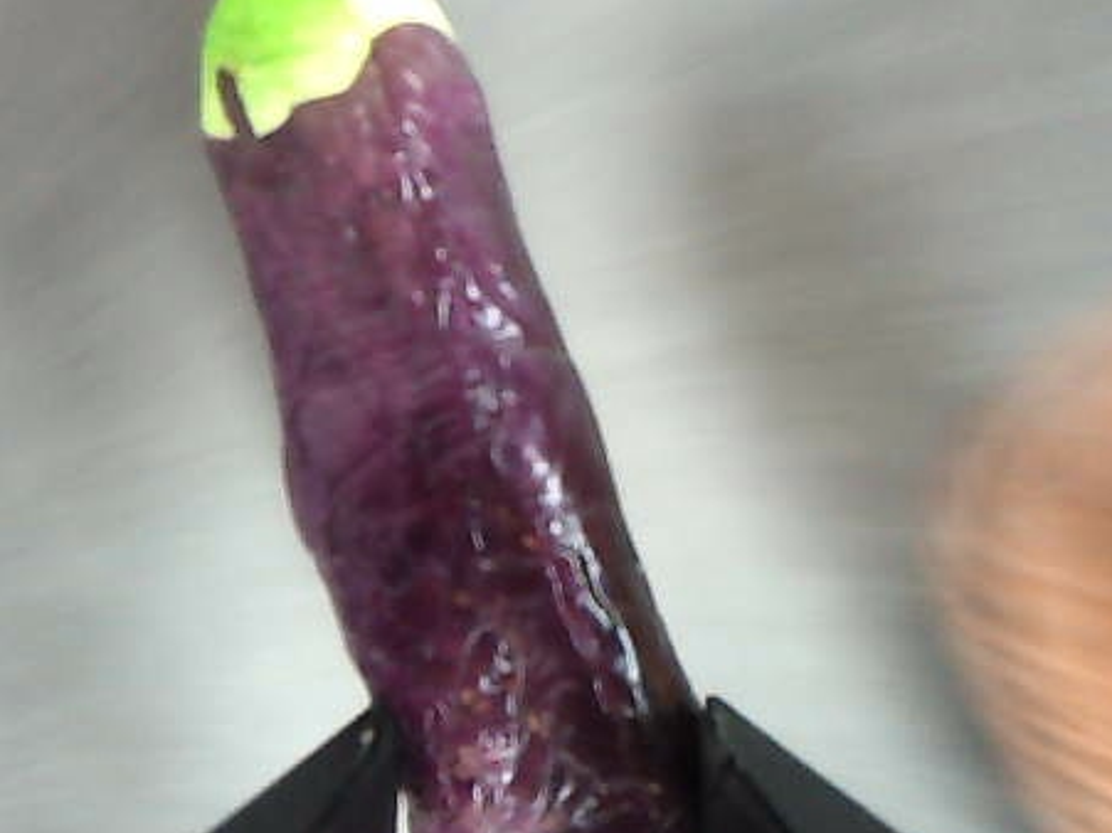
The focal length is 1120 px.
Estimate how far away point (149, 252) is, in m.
0.244
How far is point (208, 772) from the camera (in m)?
0.250
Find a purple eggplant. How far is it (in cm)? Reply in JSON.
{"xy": [484, 609], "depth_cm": 11.7}
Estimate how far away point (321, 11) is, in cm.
11.6
